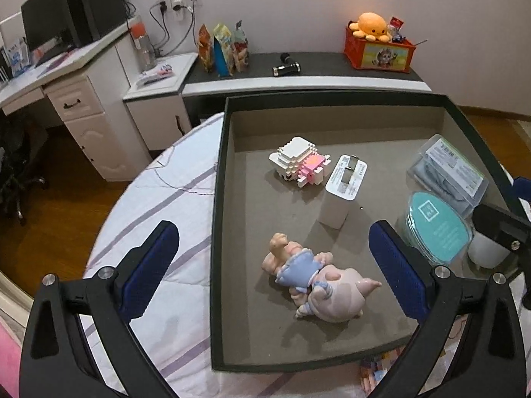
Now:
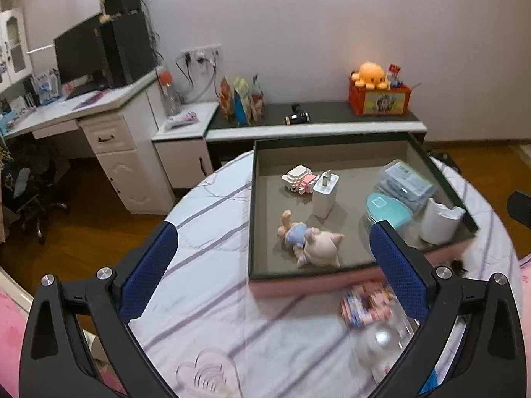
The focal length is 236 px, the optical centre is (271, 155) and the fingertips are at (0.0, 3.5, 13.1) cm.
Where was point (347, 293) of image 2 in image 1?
[373, 363]
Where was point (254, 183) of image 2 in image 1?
[224, 168]
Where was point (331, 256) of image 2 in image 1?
[355, 312]
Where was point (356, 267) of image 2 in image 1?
[395, 341]
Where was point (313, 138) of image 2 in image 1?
[309, 95]
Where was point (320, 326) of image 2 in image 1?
out of view
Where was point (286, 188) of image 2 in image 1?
[276, 175]
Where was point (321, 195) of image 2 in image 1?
[338, 199]
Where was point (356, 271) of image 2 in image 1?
[394, 343]
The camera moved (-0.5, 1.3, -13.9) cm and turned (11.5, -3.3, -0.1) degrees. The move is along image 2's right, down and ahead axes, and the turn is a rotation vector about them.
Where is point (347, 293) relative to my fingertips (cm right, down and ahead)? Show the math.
Match in image 1: (373, 363)
Lens distortion: too large to triangulate
Depth by eye ≈ 20.6 cm
Right of the camera ≈ 7.9 cm
Down from the camera ≈ 14.4 cm
From the fingertips = (right, down, depth) - fingertips = (7.9, 14.4, 20.6) - (0.0, 3.5, 13.1) = (7.9, 10.9, 7.5) cm
Between the fingers? no
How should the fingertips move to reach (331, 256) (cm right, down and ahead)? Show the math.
Match in image 1: (355, 312)
Lens distortion: too large to triangulate
Depth by eye ≈ 23.2 cm
Right of the camera ≈ 6.5 cm
Down from the camera ≈ 10.9 cm
From the fingertips = (right, down, depth) - fingertips = (6.5, 10.9, 23.2) - (0.0, 3.5, 13.1) = (6.5, 7.4, 10.1) cm
Between the fingers? no
